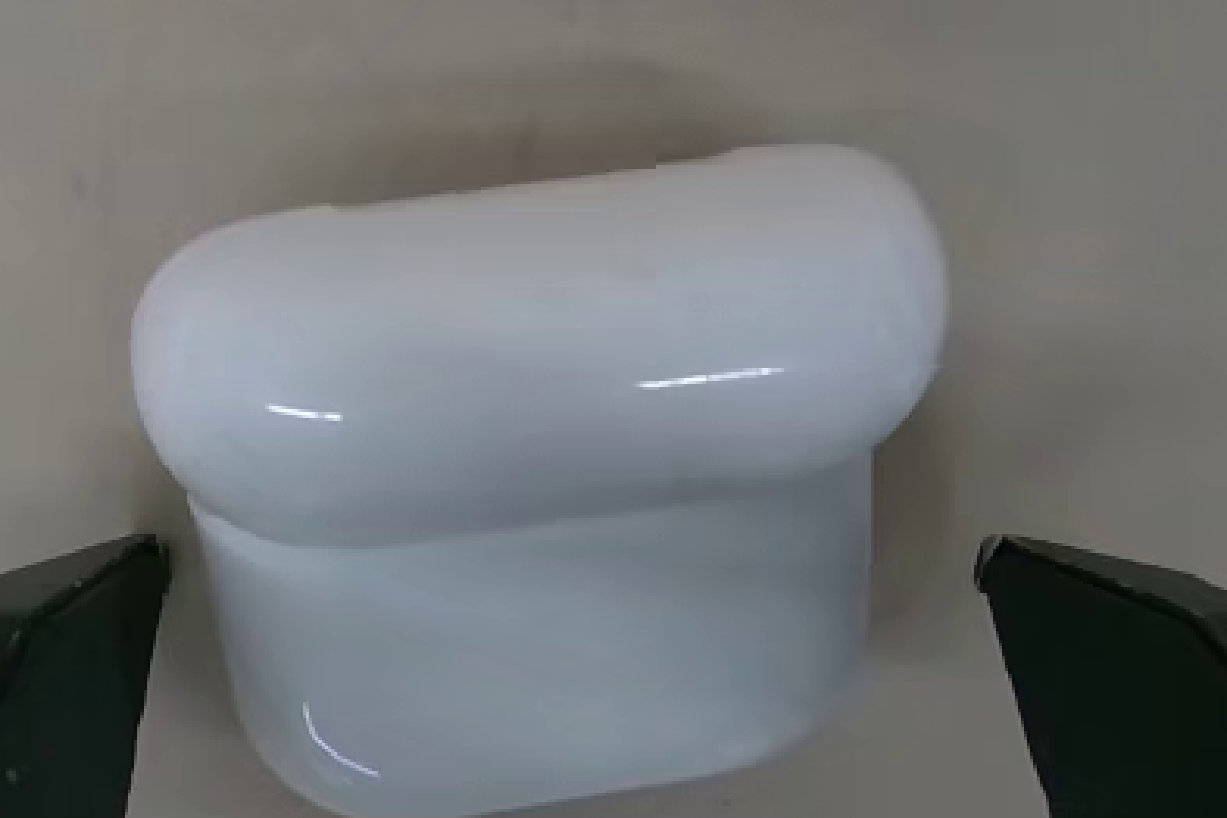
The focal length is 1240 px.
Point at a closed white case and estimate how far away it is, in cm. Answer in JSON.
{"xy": [541, 469], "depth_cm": 8.0}
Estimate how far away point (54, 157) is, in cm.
9.4
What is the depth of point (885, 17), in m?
0.093
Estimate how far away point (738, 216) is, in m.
0.079
